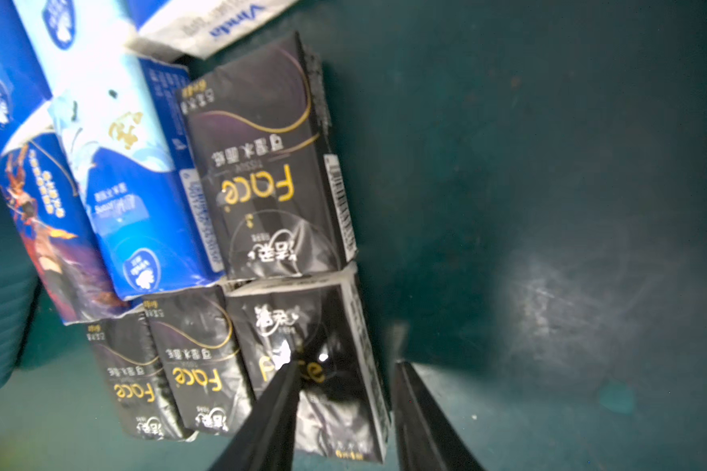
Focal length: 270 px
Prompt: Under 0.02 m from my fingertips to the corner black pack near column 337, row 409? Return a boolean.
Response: true

